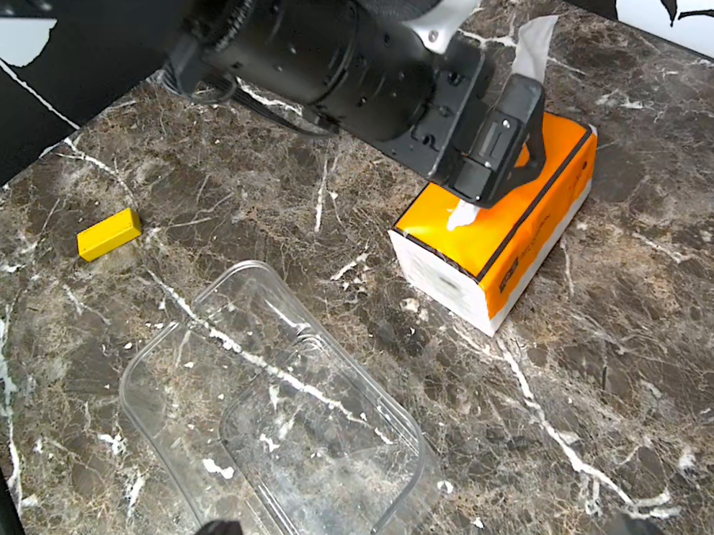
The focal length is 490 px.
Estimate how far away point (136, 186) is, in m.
0.54
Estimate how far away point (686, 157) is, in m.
0.43
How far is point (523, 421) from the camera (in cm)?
35.3
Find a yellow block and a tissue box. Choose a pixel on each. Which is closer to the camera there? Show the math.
Yellow block: at (101, 238), depth ≈ 49.5 cm
Tissue box: at (471, 265), depth ≈ 33.1 cm
Comparison: 33.1 < 49.5
Closer to the camera: tissue box
